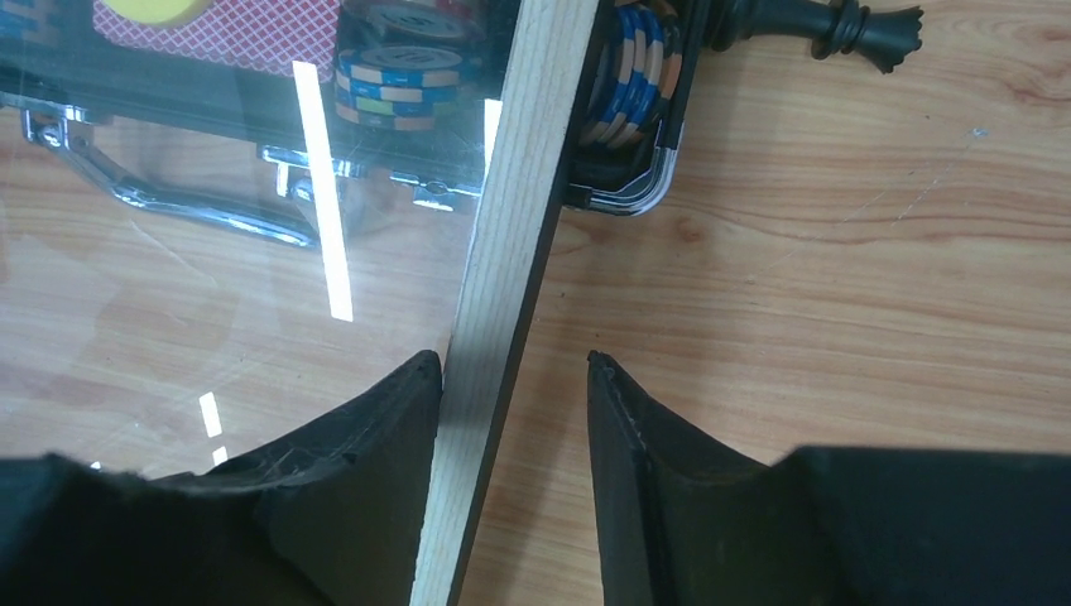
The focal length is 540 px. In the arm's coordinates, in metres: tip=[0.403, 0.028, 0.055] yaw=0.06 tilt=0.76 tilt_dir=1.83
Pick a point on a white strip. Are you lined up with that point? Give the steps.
White strip: at (306, 78)
Spot straight below the gripper: (508, 365)
Offset right in the picture ≈ -0.064 m
Offset up in the picture ≈ 0.082 m
Picture right, in the arm's axes = (cos(yaw), sin(yaw)) = (cos(0.06), sin(0.06)) = (0.998, 0.060)
Picture up, in the arm's axes = (-sin(yaw), cos(yaw)) = (-0.060, 0.998)
Move = offset right × picture right + offset up × picture up = -0.064 × (0.998, 0.060) + 0.082 × (-0.060, 0.998) = (-0.069, 0.078) m
Target = tip + move = (0.403, 0.028) + (-0.069, 0.078) = (0.334, 0.106) m
Length of the move = √((-0.069)² + 0.078²) = 0.104 m
Lined up (within 0.02 m)? 0.104 ≥ 0.02, so no
